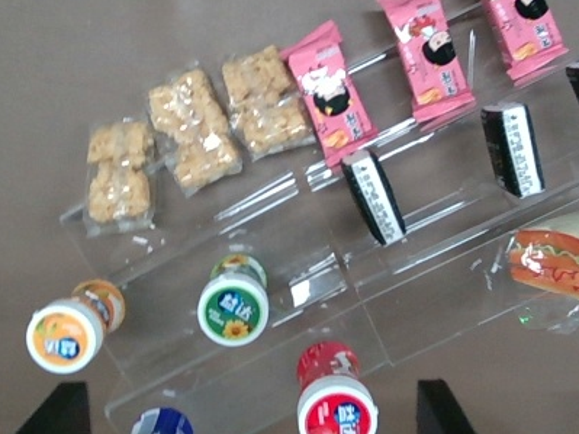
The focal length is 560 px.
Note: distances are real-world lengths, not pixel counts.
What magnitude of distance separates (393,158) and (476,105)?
101mm

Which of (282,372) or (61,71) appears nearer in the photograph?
(61,71)

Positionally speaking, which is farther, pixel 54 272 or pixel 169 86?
pixel 54 272

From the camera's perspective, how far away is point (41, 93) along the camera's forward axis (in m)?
0.570

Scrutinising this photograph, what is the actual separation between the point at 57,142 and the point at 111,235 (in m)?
0.111

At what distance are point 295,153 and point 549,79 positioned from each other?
27.1 cm

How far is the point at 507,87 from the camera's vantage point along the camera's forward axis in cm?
56.6

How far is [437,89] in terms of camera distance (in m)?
0.511

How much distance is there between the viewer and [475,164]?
0.586 metres

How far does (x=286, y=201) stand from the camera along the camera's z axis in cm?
59.2

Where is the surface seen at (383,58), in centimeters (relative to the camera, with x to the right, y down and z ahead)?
(9.7, -16.3, 56.6)

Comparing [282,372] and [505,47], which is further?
[282,372]

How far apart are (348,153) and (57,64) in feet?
1.019

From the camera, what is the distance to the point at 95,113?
1.883 ft

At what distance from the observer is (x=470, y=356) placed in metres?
0.625

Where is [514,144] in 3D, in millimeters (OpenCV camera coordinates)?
(181, -58, 444)

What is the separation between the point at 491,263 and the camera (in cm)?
60.0

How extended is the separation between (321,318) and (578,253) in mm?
294

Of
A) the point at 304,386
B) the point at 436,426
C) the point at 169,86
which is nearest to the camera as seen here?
the point at 436,426

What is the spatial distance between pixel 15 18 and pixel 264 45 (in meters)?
0.254

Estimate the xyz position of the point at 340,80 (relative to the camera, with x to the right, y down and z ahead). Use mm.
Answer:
(46, -125, 506)

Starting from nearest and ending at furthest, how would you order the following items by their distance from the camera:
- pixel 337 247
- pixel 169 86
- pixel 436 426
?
pixel 436 426 < pixel 169 86 < pixel 337 247

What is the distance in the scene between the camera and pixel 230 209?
1.944ft
